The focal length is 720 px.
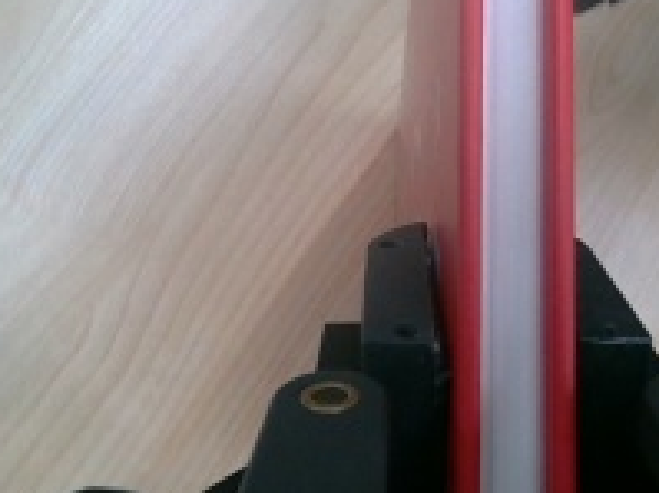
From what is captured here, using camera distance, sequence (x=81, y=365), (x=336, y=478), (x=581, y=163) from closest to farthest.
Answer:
(x=336, y=478), (x=81, y=365), (x=581, y=163)

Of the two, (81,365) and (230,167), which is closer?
(81,365)

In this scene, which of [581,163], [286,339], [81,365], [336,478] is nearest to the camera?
[336,478]

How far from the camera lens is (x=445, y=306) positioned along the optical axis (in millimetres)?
87

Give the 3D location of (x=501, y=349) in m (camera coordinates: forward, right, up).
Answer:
(0.074, 0.018, -0.011)

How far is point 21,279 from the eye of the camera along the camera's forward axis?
27.7 centimetres

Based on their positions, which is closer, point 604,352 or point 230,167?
point 604,352

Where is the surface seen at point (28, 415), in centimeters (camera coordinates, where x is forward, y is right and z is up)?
(27.1, -10.9, -6.2)

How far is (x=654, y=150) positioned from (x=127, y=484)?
0.292 m

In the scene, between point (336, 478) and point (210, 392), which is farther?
point (210, 392)

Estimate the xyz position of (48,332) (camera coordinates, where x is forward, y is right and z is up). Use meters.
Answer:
(0.277, -0.104, -0.032)

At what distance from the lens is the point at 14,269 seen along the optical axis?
27.7 centimetres

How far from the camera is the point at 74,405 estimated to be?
0.905ft

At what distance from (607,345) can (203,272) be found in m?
0.230

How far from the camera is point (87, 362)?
279mm

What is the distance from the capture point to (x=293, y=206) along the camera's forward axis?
0.307 metres

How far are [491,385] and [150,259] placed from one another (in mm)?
233

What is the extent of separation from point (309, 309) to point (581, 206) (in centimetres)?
14.5

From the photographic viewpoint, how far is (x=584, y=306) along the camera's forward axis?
85 millimetres

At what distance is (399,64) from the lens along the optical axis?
1.075 ft

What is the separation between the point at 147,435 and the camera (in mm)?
281

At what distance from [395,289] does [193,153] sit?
0.717ft
